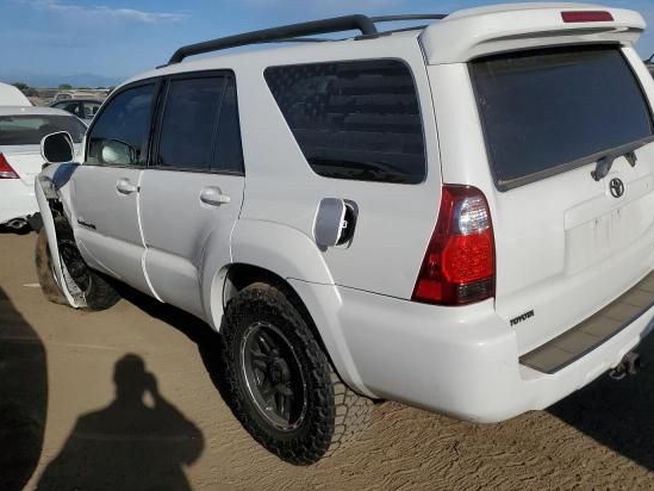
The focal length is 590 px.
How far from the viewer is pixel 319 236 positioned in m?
2.28

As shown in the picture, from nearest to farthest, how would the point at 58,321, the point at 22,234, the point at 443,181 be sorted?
the point at 443,181, the point at 58,321, the point at 22,234

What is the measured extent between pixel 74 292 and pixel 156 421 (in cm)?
201

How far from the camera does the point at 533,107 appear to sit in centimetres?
224

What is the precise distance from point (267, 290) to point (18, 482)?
148 centimetres

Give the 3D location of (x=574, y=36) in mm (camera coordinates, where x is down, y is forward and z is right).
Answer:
(-832, 2326, 987)

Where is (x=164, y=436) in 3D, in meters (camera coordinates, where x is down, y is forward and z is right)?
(1.00, 3.08, -0.85)

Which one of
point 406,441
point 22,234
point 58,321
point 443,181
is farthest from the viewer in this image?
point 22,234

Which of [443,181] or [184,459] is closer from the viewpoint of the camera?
[443,181]

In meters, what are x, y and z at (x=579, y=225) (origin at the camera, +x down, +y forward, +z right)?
(-0.08, 2.23, 0.97)

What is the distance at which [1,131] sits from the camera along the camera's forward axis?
7334 millimetres

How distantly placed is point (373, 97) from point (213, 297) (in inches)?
52.6

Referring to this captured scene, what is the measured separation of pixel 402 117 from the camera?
2.14 meters

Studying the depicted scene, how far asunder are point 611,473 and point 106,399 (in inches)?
107

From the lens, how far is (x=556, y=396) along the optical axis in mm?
2180

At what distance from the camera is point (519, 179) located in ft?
6.86

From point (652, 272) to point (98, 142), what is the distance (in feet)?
11.6

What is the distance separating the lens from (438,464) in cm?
276

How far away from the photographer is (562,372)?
2124mm

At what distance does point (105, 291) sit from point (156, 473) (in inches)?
91.2

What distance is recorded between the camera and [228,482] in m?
2.71

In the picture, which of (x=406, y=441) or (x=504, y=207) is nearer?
(x=504, y=207)

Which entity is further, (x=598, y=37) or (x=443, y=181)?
(x=598, y=37)
